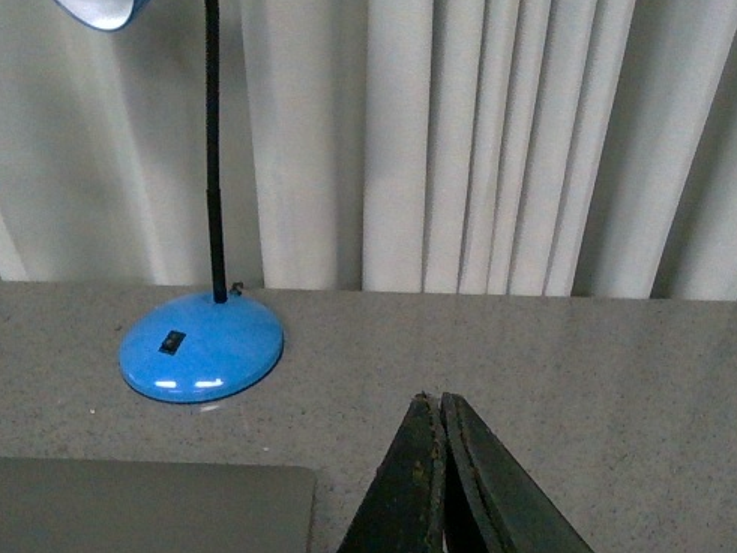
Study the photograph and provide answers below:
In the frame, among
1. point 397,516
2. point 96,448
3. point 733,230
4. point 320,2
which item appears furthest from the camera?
point 733,230

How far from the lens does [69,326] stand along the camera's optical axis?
55.7 centimetres

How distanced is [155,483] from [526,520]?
1.246 ft

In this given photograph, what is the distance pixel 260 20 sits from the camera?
1.528ft

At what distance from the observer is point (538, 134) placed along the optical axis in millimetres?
511

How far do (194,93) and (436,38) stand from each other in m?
0.219

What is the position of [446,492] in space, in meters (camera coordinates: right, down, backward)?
(0.012, 0.032, -0.088)

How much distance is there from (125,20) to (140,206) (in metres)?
0.248

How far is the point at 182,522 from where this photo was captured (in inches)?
14.61

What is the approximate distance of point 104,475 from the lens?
0.402m

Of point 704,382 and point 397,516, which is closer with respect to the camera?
point 397,516

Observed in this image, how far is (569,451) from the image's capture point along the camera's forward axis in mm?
432

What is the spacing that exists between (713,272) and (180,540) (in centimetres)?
53.5

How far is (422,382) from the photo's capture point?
494 millimetres

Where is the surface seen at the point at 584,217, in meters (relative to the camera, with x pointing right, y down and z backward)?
(0.203, -0.056, -0.557)

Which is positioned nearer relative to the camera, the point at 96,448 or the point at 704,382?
the point at 96,448

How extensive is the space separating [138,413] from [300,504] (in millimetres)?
160

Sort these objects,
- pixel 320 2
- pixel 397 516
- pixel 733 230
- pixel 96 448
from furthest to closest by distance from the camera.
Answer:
pixel 733 230
pixel 320 2
pixel 96 448
pixel 397 516

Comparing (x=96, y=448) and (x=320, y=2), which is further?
(x=320, y=2)

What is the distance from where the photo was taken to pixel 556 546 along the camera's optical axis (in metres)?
0.066

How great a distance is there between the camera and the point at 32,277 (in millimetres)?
626

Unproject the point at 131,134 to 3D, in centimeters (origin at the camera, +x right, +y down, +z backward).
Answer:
(-20.7, -12.4, -52.1)

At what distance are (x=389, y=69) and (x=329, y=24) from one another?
6.1 cm
